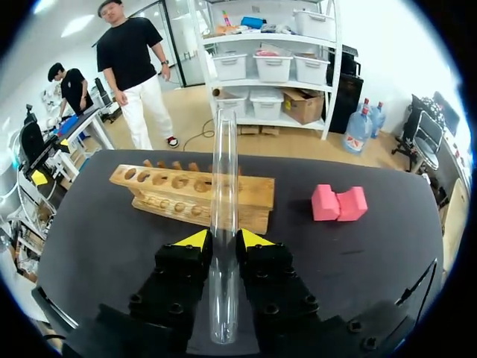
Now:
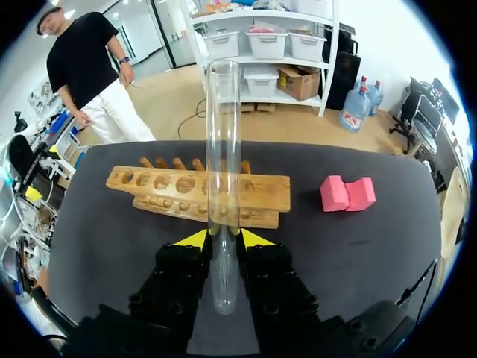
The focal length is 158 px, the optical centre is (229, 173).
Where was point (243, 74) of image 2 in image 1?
[249, 97]
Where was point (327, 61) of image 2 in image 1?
[330, 84]
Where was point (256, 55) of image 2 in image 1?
[262, 78]
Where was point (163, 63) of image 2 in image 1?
[174, 80]
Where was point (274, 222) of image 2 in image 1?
[263, 226]
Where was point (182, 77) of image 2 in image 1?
[191, 96]
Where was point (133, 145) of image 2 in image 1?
[138, 151]
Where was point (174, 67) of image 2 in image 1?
[184, 86]
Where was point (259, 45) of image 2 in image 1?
[265, 68]
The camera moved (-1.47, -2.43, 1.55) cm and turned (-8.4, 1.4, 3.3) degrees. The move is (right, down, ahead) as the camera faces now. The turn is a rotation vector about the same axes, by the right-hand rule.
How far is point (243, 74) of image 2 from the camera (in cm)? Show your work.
Same point in image 1: (249, 97)
Lens distortion: too large to triangulate
Depth by eye ≈ 125.6 cm
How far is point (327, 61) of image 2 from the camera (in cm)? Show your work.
Same point in image 1: (330, 84)
Lens distortion: too large to triangulate
Depth by eye ≈ 90.2 cm
